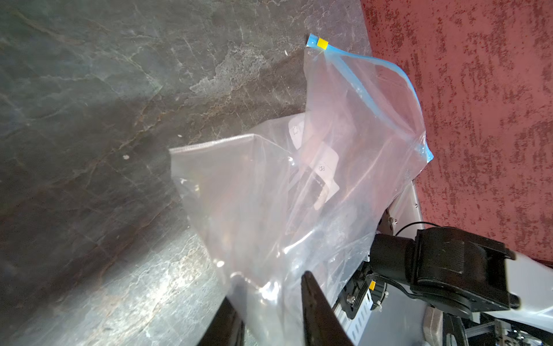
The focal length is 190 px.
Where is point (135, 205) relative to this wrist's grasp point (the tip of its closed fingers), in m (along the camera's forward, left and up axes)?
(0.038, 0.096, 0.029)

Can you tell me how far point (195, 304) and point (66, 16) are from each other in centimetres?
20.0

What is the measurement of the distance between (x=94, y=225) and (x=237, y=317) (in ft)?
0.364

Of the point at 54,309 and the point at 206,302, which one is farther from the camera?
the point at 206,302

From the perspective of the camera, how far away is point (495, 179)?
41.9 centimetres

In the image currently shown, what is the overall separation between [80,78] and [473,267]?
384mm

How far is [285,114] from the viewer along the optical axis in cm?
23.2

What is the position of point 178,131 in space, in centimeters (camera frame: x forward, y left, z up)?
(15.4, 7.6, 3.0)

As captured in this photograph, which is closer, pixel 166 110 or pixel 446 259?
pixel 166 110

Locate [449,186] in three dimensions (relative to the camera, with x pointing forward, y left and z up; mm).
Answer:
(484, -436, -35)

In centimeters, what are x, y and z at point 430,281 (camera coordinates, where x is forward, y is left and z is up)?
(22.0, -17.7, -11.6)

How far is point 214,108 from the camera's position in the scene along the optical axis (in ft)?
0.572

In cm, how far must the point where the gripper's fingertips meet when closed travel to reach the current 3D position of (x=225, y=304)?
2.9

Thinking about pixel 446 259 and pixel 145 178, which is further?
pixel 446 259

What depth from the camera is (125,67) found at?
0.440 ft

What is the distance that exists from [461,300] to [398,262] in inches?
2.59

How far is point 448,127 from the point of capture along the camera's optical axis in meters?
0.437

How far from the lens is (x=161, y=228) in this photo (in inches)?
5.60

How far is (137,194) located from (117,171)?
0.060 feet

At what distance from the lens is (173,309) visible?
145 millimetres

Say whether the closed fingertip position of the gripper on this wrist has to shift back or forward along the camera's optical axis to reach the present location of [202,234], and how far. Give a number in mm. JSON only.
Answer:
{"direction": "forward", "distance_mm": 66}

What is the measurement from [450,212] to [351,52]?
0.464m

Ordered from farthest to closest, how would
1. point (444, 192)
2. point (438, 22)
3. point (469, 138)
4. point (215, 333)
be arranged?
point (444, 192) → point (469, 138) → point (438, 22) → point (215, 333)

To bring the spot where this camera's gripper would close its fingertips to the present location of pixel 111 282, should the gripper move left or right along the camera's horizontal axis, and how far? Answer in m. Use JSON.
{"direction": "left", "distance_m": 0.104}

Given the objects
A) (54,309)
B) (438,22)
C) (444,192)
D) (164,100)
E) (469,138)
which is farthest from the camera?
(444,192)

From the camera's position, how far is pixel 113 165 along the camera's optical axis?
0.127 meters

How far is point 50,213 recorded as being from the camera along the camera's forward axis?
108 millimetres
